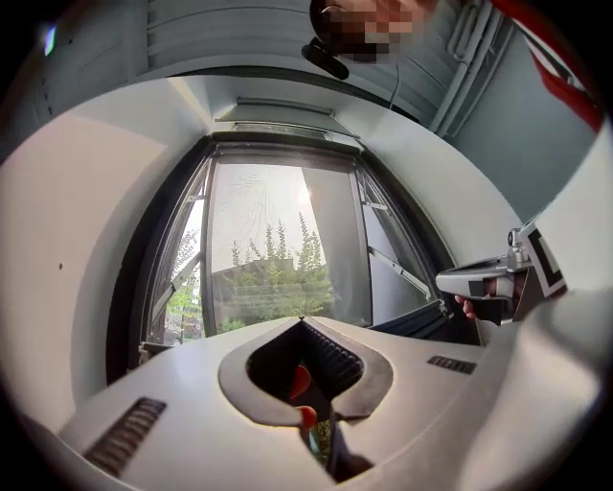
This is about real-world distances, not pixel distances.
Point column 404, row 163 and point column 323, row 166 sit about 37 centimeters from each other.
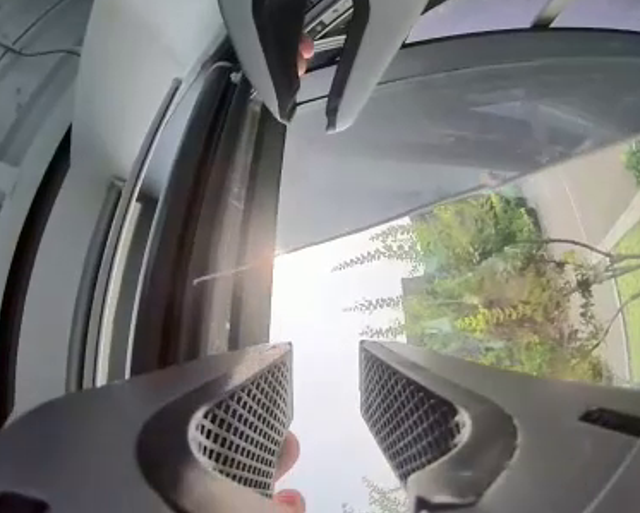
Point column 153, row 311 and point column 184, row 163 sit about 16 centimeters from each other.
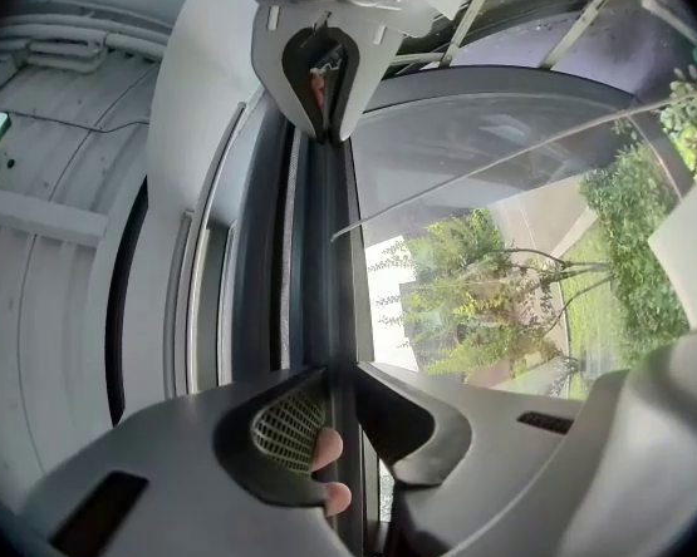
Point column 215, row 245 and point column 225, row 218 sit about 12 centimeters from each other.
